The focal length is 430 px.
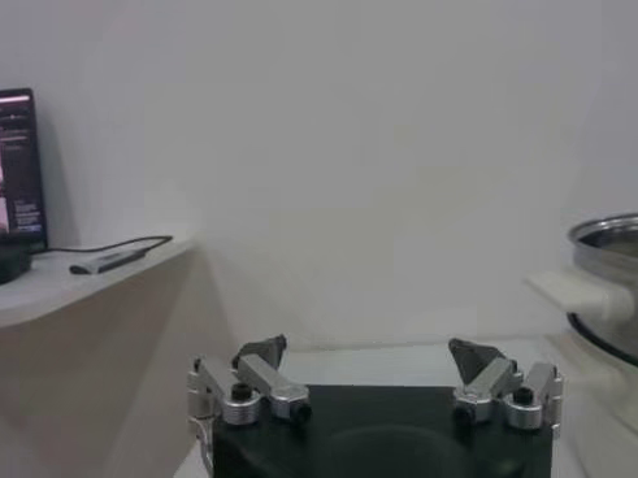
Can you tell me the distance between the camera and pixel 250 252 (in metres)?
0.711

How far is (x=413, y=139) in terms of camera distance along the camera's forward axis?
64.0cm

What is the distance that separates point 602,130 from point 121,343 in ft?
2.793

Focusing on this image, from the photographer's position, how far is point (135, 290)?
0.753m

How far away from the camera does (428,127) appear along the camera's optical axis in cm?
63.4

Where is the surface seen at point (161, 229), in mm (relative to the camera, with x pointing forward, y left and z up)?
(732, 259, 16)

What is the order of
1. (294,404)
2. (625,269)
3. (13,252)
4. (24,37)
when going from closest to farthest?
1. (294,404)
2. (625,269)
3. (13,252)
4. (24,37)

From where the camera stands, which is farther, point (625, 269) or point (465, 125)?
point (465, 125)

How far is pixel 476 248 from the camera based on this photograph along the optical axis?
0.646m

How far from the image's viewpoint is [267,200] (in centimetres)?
69.4

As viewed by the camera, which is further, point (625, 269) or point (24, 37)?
point (24, 37)

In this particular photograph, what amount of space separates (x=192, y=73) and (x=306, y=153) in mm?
218

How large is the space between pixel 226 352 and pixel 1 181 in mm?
459

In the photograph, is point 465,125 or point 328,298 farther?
point 328,298

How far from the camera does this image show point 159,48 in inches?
27.16

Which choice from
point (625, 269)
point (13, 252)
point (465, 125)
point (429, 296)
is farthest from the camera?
point (429, 296)

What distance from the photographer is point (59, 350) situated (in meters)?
0.795

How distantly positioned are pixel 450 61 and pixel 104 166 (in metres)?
0.577

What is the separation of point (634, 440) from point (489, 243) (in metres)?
0.374

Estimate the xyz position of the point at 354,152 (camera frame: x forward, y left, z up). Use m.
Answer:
(0.659, -0.055, 0.133)

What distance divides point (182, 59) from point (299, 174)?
25.6cm

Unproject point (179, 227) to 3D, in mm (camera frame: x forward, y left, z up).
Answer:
(726, 228, 18)

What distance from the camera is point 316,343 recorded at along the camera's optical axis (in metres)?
0.712
